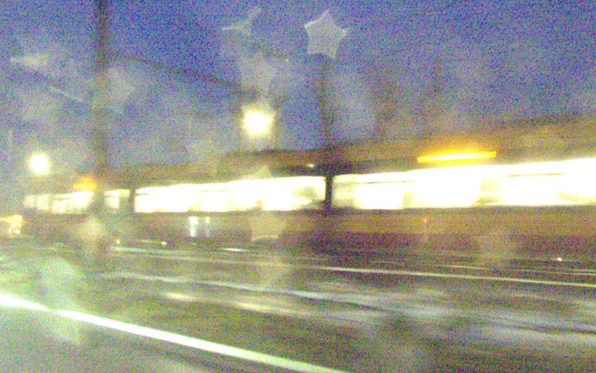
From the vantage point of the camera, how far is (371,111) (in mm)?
64539

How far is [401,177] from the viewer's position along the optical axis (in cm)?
1613

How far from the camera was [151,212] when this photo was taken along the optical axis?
24234 mm

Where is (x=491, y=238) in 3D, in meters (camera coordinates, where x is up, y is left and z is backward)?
(-1.29, -4.88, -14.24)

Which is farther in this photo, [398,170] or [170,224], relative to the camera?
[170,224]

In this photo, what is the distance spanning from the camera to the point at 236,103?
80398 mm

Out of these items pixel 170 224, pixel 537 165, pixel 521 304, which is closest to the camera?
pixel 521 304

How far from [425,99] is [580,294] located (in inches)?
1456

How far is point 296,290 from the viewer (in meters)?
10.6

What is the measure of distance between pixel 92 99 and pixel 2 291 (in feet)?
24.7

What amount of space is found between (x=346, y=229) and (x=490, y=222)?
4.57m

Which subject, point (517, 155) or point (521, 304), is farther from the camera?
point (517, 155)

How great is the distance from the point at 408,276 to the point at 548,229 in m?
5.14

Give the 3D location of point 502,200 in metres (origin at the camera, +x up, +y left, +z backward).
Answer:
(-0.34, -5.11, -14.14)

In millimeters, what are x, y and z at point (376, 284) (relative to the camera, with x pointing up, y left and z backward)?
(-1723, -1414, -10140)

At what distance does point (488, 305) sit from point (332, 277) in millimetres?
3678

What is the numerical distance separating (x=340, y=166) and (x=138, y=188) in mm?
10886

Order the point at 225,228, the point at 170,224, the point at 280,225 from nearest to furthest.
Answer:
1. the point at 280,225
2. the point at 225,228
3. the point at 170,224

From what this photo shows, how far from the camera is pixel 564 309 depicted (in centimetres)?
798

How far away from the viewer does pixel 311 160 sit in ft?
60.3

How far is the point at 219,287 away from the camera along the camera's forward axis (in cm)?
1166

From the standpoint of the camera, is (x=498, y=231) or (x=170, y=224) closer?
(x=498, y=231)

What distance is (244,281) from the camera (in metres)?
12.0
